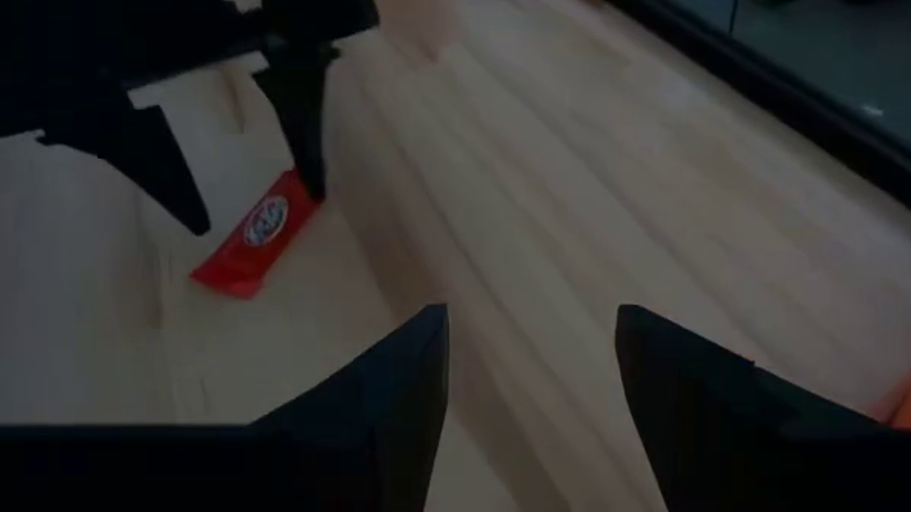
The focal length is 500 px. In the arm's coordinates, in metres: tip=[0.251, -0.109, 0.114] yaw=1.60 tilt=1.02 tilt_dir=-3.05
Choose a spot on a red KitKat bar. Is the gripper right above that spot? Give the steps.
Red KitKat bar: pixel (232, 273)
Going straight down, the gripper lands at: (546, 467)
Error right in the picture: about -0.164 m
Error up in the picture: about 0.098 m
Picture right, in the arm's axes = (cos(yaw), sin(yaw)) = (cos(1.60), sin(1.60)) = (-0.029, 1.000)
Picture up, in the arm's axes = (-sin(yaw), cos(yaw)) = (-1.000, -0.029)
Move = error right * picture right + error up * picture up = -0.164 * (-0.029, 1.000) + 0.098 * (-1.000, -0.029) = (-0.093, -0.167) m
Goal = tip + move = (0.251, -0.109) + (-0.093, -0.167) = (0.158, -0.276) m
Distance to move = sqrt((-0.093)^2 + (-0.167)^2) = 0.191 m
Lined up (within 0.02 m)? 0.191 >= 0.02, so no
